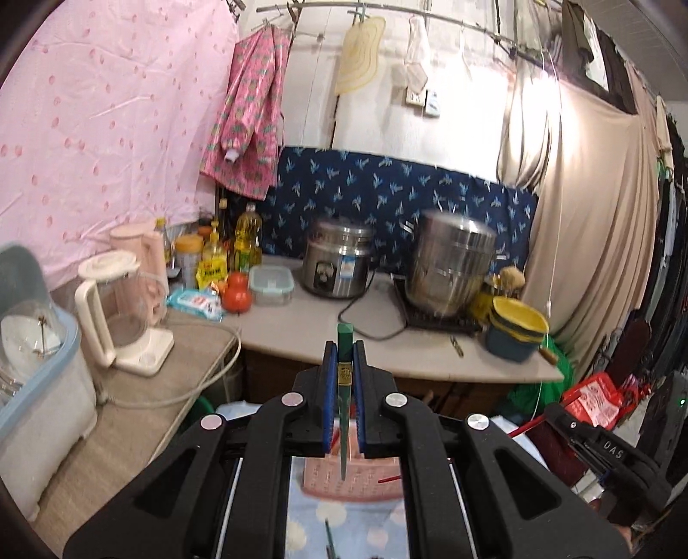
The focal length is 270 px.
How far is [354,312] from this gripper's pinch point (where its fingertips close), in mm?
751

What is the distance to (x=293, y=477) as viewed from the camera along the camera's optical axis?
355mm

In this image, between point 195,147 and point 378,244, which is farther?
point 378,244

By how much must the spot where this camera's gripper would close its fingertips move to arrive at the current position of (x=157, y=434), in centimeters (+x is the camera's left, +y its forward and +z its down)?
(31.0, 16.8, 22.3)

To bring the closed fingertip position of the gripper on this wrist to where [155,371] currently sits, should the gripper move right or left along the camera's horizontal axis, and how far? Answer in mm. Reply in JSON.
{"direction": "left", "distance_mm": 380}

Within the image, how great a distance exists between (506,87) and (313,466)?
1608mm

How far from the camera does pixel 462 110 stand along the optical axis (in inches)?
38.18

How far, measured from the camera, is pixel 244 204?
1.07 m

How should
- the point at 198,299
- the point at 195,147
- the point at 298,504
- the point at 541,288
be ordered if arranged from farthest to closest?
the point at 541,288, the point at 195,147, the point at 198,299, the point at 298,504

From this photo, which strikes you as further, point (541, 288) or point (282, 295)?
point (541, 288)

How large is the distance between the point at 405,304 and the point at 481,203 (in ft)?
1.92

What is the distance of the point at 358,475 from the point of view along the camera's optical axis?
0.956ft

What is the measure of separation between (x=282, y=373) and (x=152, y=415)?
0.50m

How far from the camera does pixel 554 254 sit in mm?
857

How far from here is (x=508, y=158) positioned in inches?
38.38

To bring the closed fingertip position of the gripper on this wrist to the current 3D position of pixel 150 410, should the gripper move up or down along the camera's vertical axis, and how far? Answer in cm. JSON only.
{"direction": "down", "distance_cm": 20.0}

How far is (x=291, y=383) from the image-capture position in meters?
0.82

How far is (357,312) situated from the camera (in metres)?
0.88

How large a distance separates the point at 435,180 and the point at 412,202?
0.461 ft

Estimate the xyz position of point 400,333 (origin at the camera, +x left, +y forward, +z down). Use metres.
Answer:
(-0.174, 0.800, 0.167)

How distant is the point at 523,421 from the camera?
0.82 m

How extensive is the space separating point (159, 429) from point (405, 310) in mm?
772

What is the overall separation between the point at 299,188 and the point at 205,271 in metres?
0.54

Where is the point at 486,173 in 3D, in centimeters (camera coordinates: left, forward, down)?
(-68.7, 108.1, -51.5)

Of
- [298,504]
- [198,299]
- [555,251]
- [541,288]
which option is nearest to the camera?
[298,504]

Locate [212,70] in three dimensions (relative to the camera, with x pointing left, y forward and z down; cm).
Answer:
(50.1, 67.3, -78.9)
